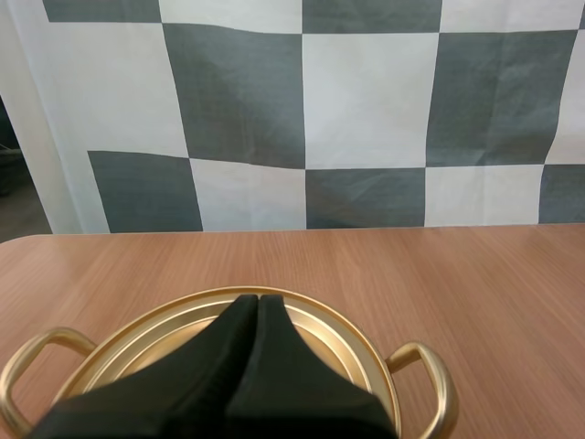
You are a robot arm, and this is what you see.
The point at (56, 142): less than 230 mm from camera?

no

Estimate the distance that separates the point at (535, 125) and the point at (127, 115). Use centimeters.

51.0 cm

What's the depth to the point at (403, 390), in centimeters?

26.1 cm

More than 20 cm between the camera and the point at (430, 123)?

yes

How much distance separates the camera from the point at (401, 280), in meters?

0.377 m

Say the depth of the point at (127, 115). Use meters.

0.448 m

